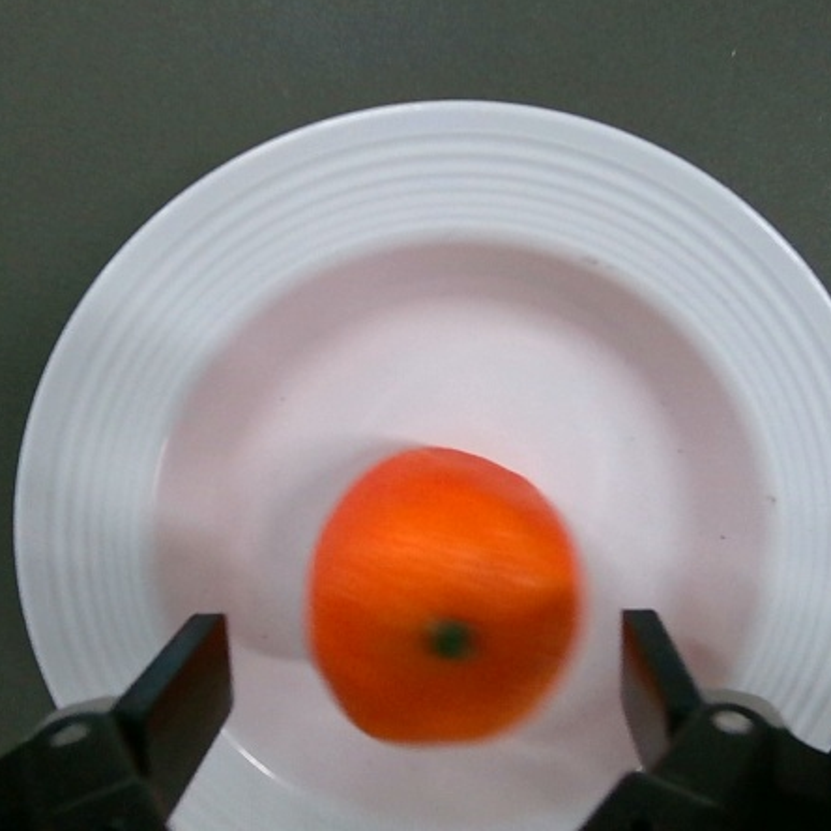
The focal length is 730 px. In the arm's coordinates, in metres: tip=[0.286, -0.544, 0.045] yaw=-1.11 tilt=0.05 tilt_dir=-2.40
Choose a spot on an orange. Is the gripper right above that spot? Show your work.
Orange: at (444, 594)
Where the gripper would land: (428, 663)
Error right in the image ≈ 0.004 m
Error up in the image ≈ 0.022 m
Image right, in the arm's axes = (cos(yaw), sin(yaw)) = (cos(-1.11), sin(-1.11)) = (0.445, -0.896)
Image up, in the arm's axes = (-sin(yaw), cos(yaw)) = (0.896, 0.445)
Move = error right · image right + error up · image up = 0.004 · (0.445, -0.896) + 0.022 · (0.896, 0.445) = (0.021, 0.006) m
Goal = tip + move = (0.286, -0.544) + (0.021, 0.006) = (0.307, -0.538) m
Distance to move = √(0.021² + 0.006²) = 0.022 m
Lined up (within 0.02 m)? 0.022 ≥ 0.02, so no
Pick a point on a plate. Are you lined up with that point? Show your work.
Plate: at (169, 364)
Where the gripper would land: (428, 663)
Error right in the image ≈ -0.066 m
Error up in the image ≈ 0.066 m
Image right, in the arm's axes = (cos(yaw), sin(yaw)) = (cos(-1.11), sin(-1.11)) = (0.445, -0.896)
Image up, in the arm's axes = (-sin(yaw), cos(yaw)) = (0.896, 0.445)
Move = error right · image right + error up · image up = -0.066 · (0.445, -0.896) + 0.066 · (0.896, 0.445) = (0.030, 0.089) m
Goal = tip + move = (0.286, -0.544) + (0.030, 0.089) = (0.316, -0.455) m
Distance to move = √(0.030² + 0.089²) = 0.094 m
Lined up (within 0.02 m)? 0.094 ≥ 0.02, so no
